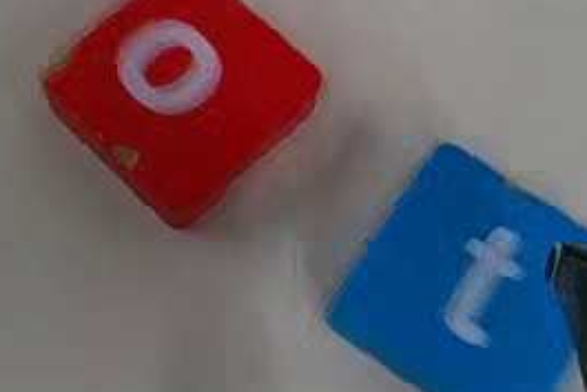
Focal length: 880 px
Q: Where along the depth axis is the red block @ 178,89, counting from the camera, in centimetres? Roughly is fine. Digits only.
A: 14
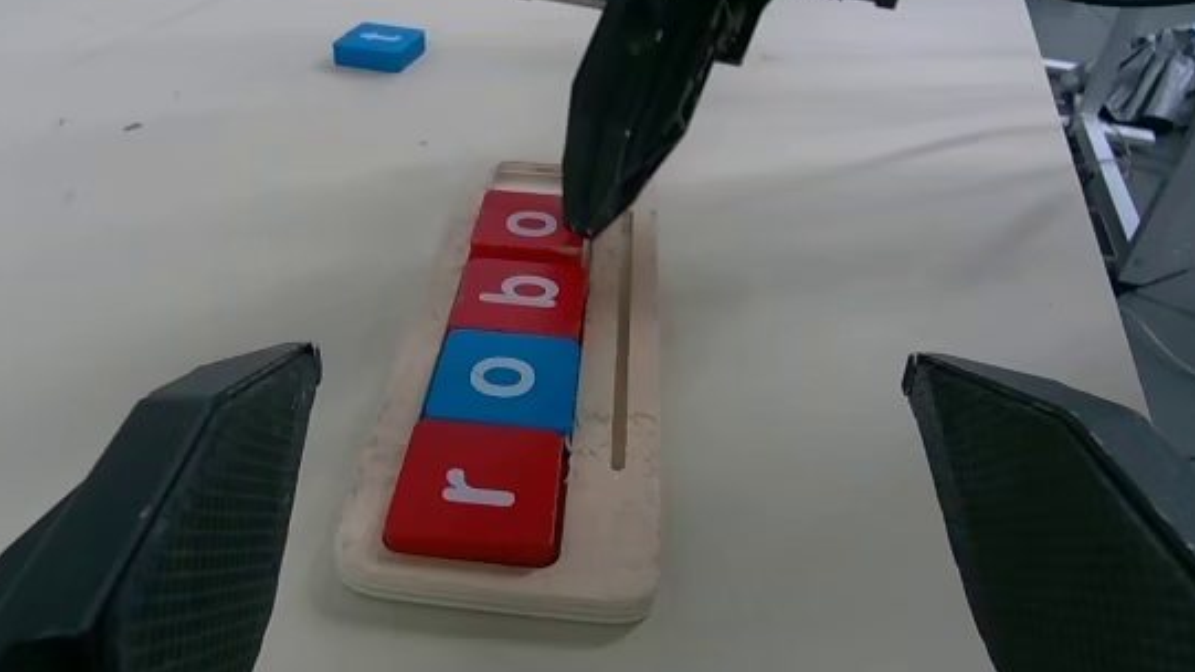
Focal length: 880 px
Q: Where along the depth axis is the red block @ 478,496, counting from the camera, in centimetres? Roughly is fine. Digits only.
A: 17
